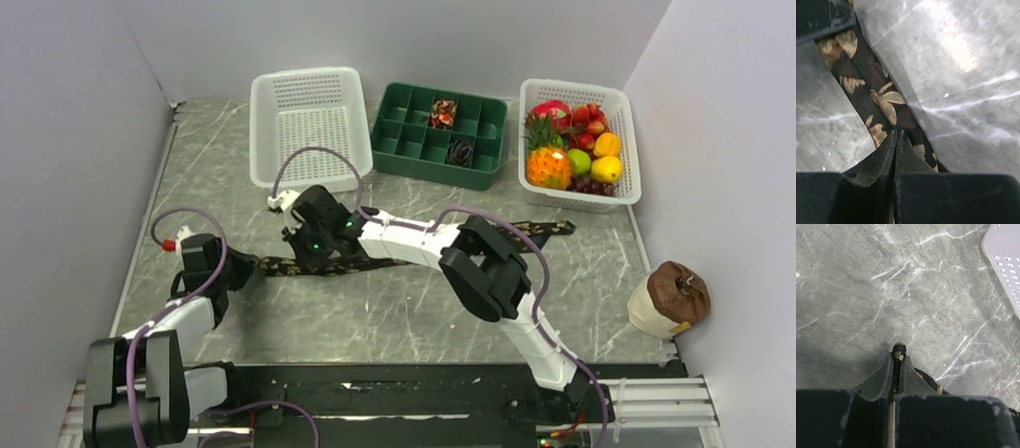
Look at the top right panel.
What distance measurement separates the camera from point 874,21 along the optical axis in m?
0.167

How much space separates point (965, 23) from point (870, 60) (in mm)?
72

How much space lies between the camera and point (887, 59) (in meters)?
0.169

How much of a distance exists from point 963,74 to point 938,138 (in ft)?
0.168

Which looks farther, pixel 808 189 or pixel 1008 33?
pixel 1008 33

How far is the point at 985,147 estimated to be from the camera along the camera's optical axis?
0.531ft

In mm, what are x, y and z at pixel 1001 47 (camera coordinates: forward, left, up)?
(151, -66, 45)

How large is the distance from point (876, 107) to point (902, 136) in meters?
0.032

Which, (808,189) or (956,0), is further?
(956,0)

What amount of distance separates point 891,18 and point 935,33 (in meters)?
0.036

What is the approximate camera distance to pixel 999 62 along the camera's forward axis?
0.500ft

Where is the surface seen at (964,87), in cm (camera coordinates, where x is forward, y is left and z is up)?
(16.0, -4.1, 1.8)

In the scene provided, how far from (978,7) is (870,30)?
0.266ft

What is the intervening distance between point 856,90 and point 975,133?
0.093 m

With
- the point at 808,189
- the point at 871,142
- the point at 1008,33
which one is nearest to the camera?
the point at 808,189

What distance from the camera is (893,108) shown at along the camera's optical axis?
0.488 ft

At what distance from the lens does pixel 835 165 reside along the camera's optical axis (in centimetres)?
19.0

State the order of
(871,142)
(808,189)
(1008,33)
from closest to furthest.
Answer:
(808,189)
(1008,33)
(871,142)

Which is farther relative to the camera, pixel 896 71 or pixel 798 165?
pixel 798 165

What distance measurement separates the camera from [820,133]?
19.0cm

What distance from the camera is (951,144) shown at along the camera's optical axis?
167 mm

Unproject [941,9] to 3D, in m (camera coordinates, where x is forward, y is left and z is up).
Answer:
(0.156, -0.025, 0.075)

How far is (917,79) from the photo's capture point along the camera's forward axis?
6.54 inches
